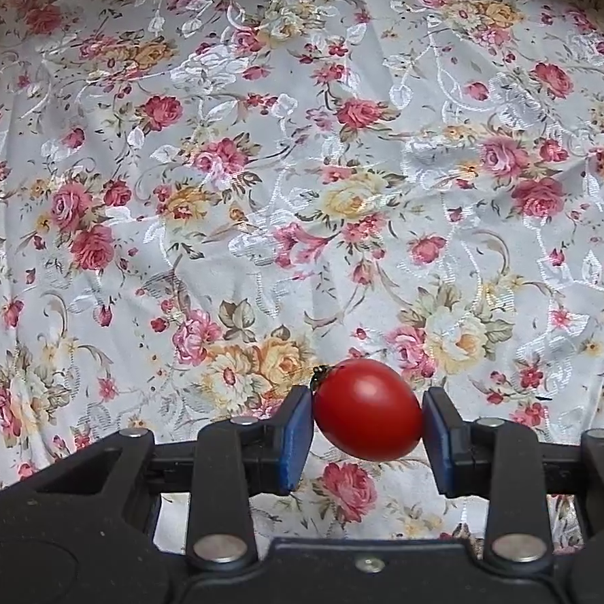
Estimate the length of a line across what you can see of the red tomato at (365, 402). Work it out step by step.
Physical size ≈ 2.9 cm
Edges: (359, 359), (374, 460)
Size in the image = √((374 - 359)² + (460 - 359)²) = 102 px
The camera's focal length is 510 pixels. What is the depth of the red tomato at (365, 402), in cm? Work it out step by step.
Depth = focal length × physical size / size in the image = 510 × 2.9 / 102 = 14.5 cm
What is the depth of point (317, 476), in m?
0.208
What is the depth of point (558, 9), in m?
0.295
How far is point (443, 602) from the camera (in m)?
0.051
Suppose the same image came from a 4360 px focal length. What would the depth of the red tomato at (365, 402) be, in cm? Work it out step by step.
Depth = focal length × physical size / size in the image = 4360 × 2.9 / 102 = 124.0 cm
